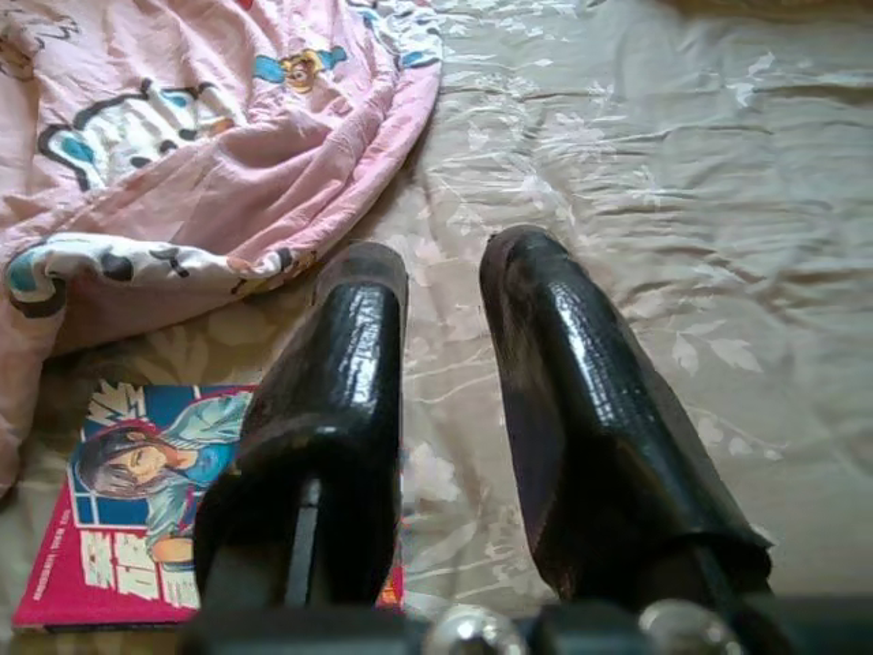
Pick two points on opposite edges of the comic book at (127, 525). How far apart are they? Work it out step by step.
Actual size ≈ 14.4 cm
Edges: (101, 628), (163, 386)
Apparent size = √((163 − 101)² + (628 − 386)²) = 250 px
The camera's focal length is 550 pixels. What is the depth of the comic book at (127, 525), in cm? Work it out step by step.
Depth = focal length × actual size / apparent size = 550 × 14.4 / 250 = 31.7 cm
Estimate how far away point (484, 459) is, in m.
0.37
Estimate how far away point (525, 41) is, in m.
0.73
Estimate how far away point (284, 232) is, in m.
0.46
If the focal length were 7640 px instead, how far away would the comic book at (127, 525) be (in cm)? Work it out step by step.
Depth = focal length × actual size / apparent size = 7640 × 14.4 / 250 = 440.1 cm
